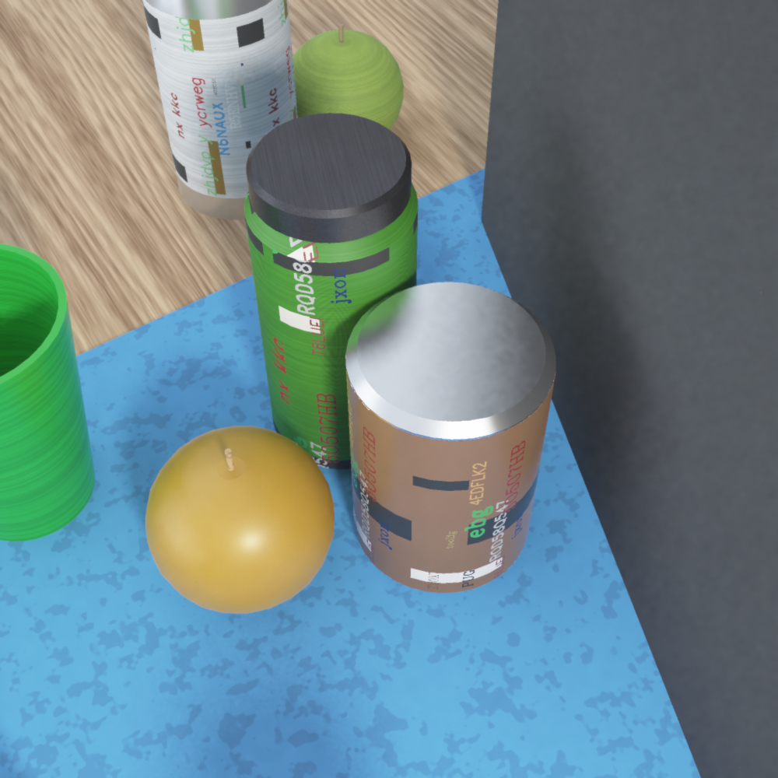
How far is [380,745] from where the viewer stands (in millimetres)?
400

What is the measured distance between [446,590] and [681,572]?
9.8 cm

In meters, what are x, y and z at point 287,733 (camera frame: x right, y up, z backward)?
(-0.038, -0.128, -0.403)

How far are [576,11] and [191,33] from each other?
197mm

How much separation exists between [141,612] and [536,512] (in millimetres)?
170

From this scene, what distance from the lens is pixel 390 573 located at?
43.8 centimetres

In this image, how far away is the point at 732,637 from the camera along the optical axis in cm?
34.4

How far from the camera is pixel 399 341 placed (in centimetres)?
38.1

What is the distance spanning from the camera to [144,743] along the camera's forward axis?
401mm

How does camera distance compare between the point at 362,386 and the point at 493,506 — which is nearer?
the point at 362,386

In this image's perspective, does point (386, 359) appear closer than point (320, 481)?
Yes

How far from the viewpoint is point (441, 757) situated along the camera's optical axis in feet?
1.303

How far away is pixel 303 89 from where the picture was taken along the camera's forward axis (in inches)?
23.20

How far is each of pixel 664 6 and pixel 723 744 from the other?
9.42 inches

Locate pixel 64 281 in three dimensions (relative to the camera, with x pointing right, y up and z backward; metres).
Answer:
(-0.167, 0.056, -0.561)

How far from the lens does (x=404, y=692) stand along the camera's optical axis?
0.413 m

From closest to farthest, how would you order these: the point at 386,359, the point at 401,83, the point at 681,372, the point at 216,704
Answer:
1. the point at 681,372
2. the point at 386,359
3. the point at 216,704
4. the point at 401,83

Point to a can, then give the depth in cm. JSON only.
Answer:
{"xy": [446, 432], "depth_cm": 35.8}
